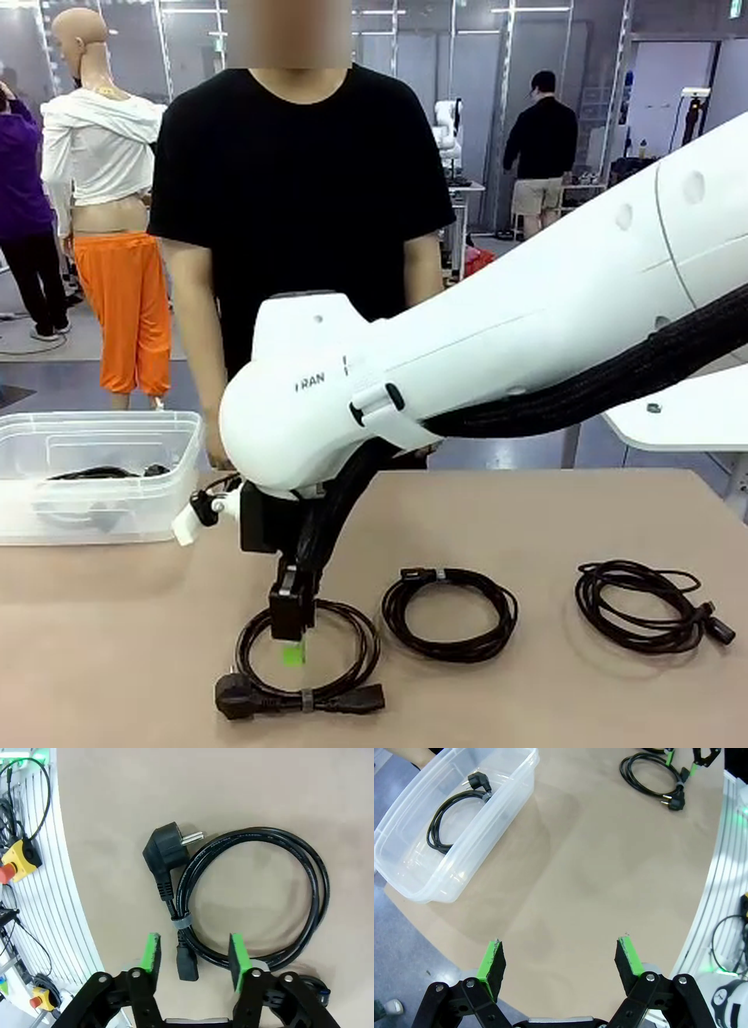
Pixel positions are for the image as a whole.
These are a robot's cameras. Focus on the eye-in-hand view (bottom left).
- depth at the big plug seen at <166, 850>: 16.8 cm
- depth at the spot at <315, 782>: 14.7 cm
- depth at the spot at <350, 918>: 18.4 cm
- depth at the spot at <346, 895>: 17.7 cm
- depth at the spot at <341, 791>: 14.3 cm
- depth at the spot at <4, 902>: 50.4 cm
